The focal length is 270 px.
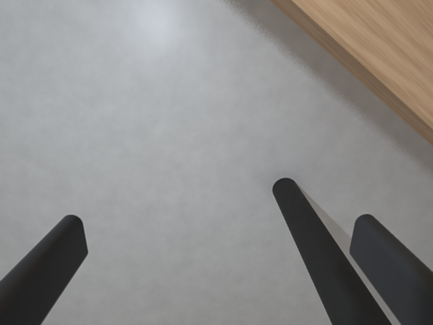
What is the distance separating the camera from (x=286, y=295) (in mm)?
1154

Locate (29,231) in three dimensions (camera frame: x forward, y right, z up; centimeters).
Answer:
(102.7, -70.8, -26.2)

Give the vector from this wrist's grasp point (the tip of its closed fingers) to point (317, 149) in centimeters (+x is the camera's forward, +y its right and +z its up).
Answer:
(81.6, 34.2, 7.2)

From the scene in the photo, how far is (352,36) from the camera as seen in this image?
13.0 cm

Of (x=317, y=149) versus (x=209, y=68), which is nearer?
(x=209, y=68)

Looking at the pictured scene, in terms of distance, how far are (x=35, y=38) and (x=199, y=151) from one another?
588 millimetres

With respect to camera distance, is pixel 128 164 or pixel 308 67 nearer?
pixel 308 67

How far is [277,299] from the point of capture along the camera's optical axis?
116.1cm

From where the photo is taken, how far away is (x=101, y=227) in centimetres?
102.4

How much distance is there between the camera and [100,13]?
0.775 m

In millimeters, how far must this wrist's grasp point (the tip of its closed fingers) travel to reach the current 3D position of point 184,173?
847

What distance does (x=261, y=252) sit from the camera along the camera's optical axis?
1073mm

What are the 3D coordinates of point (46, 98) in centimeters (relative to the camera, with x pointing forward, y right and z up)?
(85.6, -53.4, 20.2)

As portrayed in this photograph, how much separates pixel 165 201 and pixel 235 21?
634 millimetres

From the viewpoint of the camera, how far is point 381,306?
118.2 cm

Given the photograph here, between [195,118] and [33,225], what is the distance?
0.736m

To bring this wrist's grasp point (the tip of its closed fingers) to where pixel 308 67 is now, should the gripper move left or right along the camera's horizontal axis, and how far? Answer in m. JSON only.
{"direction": "right", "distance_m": 0.280}

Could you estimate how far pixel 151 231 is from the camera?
1034 millimetres

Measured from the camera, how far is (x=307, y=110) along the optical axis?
879mm

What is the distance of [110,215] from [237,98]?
0.625 meters

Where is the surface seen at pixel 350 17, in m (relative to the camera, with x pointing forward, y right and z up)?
(0.127, 0.063, 0.068)

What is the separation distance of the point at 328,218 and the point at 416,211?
328 millimetres

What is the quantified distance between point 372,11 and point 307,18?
2.9 centimetres
